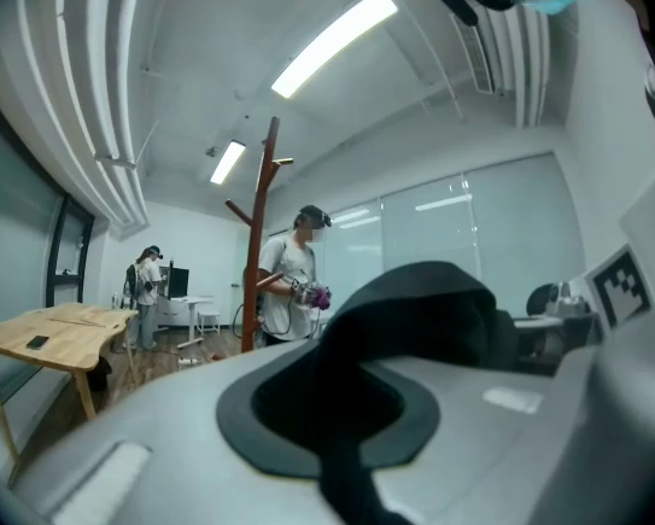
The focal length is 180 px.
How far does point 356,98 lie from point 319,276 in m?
2.87

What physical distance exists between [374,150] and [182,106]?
301.7 centimetres

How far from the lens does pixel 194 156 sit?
107.20 inches

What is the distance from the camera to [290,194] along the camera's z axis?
4.18 m

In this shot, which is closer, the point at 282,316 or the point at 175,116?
the point at 282,316

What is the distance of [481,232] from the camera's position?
1.66 m

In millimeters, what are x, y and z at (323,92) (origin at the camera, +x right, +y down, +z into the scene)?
(-19, -2197, 1811)

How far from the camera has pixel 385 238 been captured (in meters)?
2.49

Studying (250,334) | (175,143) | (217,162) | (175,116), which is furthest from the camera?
(217,162)

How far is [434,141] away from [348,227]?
1.82m

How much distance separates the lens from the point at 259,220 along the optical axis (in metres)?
0.49

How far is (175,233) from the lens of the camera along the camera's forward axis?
3132 millimetres

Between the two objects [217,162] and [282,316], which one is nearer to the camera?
[282,316]

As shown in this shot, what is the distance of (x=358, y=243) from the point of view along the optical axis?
9.111 feet

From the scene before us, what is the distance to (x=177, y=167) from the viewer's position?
9.554 ft

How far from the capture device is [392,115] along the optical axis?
226.8 centimetres

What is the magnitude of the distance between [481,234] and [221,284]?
4.71 metres

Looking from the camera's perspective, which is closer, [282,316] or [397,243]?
[282,316]

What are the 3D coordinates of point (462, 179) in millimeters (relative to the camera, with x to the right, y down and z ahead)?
(1647, -985, 1807)

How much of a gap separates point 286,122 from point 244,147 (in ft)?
2.66

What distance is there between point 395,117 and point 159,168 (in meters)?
4.78

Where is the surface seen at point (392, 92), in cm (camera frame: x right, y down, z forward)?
(88.5, -220.5, 176.4)

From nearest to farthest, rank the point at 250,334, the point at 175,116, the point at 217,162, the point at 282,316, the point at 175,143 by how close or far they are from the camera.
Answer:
the point at 250,334 → the point at 282,316 → the point at 175,116 → the point at 175,143 → the point at 217,162
